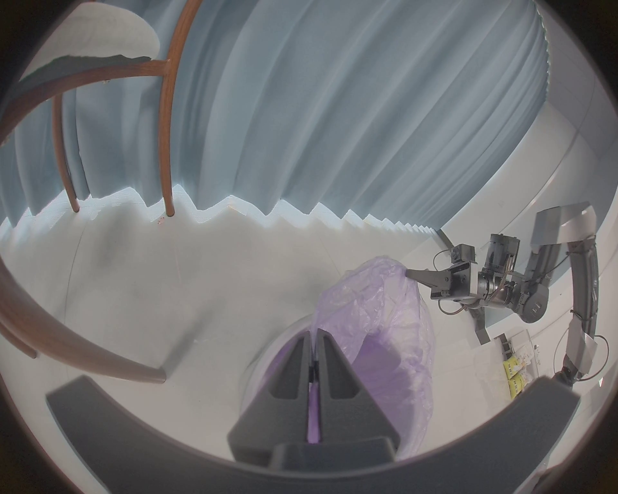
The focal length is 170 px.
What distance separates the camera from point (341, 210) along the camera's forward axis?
747 mm

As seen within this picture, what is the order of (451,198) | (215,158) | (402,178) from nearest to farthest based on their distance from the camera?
(215,158)
(402,178)
(451,198)

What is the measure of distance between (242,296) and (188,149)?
418 mm

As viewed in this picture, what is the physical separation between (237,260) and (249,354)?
24.0 cm

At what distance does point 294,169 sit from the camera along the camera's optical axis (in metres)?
0.548

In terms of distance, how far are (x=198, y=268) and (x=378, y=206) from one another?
918 millimetres

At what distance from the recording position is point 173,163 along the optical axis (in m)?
0.365

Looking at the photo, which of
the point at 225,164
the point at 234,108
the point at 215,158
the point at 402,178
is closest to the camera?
the point at 234,108

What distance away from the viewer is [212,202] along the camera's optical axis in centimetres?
45.6

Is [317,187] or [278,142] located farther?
[317,187]

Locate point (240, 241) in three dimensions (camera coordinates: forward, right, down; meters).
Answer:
(0.472, -0.205, -0.019)

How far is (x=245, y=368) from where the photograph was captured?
281 millimetres

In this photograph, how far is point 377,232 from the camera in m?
0.958

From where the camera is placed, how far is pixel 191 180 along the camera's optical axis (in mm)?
392

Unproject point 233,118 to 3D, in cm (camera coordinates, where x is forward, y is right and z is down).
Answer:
(30.3, -17.4, -29.7)

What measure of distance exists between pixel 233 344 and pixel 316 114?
1.803 feet

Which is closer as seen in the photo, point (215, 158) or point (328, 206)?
point (215, 158)

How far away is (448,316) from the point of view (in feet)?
2.706

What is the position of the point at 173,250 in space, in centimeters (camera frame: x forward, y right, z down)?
(34.9, -34.6, 0.8)

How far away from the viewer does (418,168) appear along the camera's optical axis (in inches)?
29.15

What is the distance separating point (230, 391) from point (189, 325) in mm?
157

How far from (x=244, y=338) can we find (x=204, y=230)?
315 mm

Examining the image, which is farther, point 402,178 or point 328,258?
point 402,178
